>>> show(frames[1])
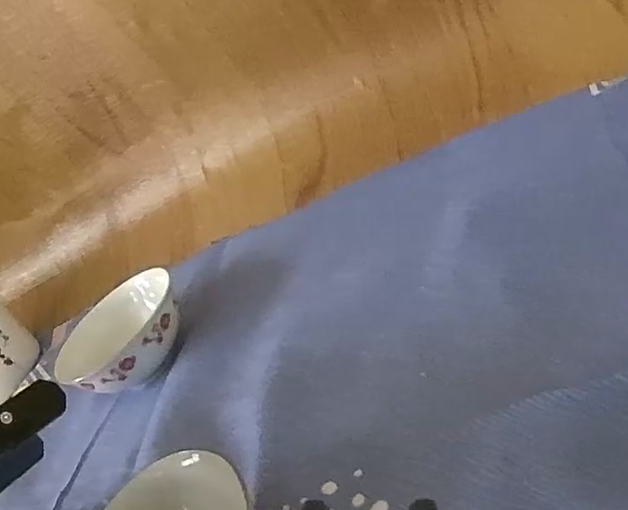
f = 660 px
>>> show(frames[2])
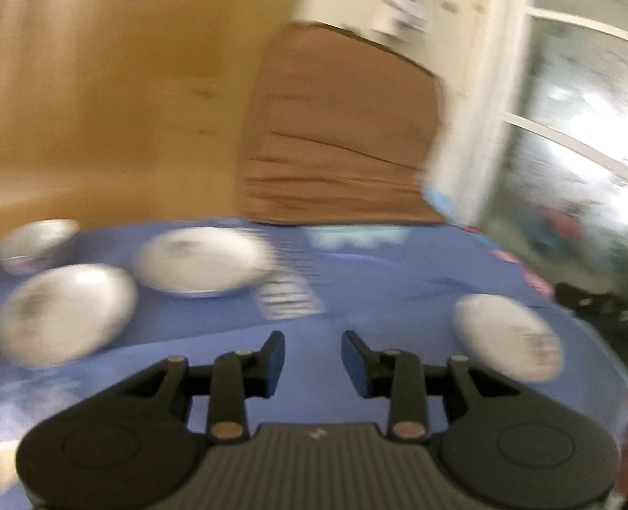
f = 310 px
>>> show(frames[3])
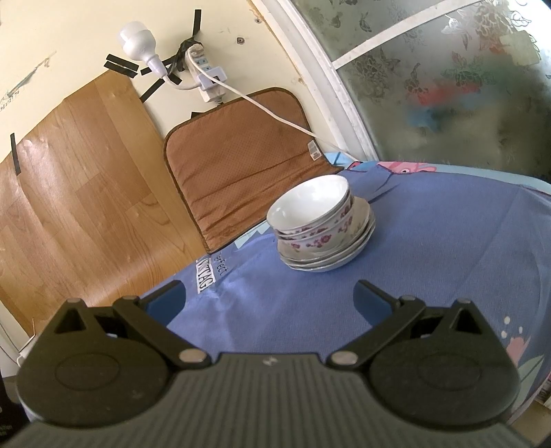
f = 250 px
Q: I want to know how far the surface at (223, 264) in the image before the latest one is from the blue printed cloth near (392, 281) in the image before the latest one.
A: ~17.6 centimeters
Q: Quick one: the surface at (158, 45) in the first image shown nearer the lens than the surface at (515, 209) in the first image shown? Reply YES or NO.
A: NO
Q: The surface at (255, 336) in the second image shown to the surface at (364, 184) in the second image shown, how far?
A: ~38.7 centimeters
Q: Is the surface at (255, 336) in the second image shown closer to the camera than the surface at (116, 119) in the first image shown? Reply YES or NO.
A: YES
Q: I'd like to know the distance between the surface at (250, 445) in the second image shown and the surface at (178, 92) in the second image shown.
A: ~43.2 centimeters
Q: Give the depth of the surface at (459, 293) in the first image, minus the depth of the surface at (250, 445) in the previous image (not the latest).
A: 22.3 centimeters
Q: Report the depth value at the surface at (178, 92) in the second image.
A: ~35.0 centimeters
